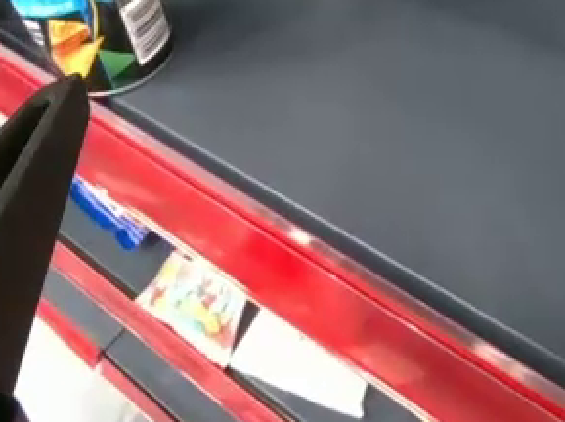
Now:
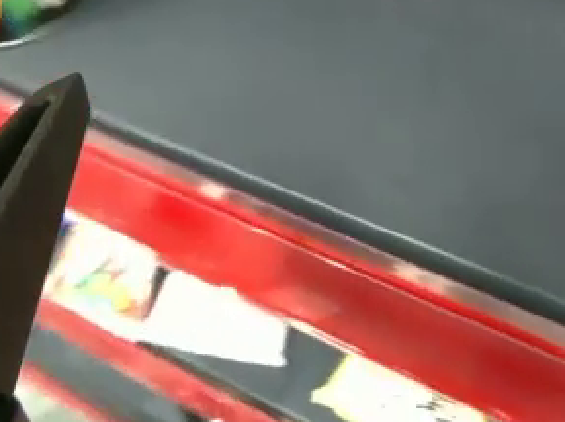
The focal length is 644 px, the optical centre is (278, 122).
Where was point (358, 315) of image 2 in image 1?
[441, 388]
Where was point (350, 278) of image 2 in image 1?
[431, 347]
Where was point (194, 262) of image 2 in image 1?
[281, 303]
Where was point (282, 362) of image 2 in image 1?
[360, 413]
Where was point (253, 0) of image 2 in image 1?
[378, 68]
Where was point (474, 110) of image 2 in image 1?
out of view
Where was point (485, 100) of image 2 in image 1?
out of view
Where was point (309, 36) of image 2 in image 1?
[427, 109]
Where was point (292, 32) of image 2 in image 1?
[411, 103]
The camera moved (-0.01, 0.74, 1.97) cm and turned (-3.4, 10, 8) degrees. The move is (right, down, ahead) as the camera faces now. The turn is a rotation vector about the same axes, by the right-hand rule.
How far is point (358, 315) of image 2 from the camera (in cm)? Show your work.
Same point in image 1: (441, 388)
Lens distortion: small
With the camera's turn undone = (441, 388) rotated by (3.4, -10, -8) degrees = (354, 321)
Parallax in y = 321 − 315 = 6 px, too small to triangulate
Estimated depth ≈ 21.2 cm
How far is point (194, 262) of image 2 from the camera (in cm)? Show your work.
Same point in image 1: (281, 303)
Lens distortion: small
With the camera's turn undone = (281, 303) rotated by (3.4, -10, -8) degrees = (191, 270)
Parallax in y = 270 − 262 = 8 px, too small to triangulate
Estimated depth ≈ 24.1 cm
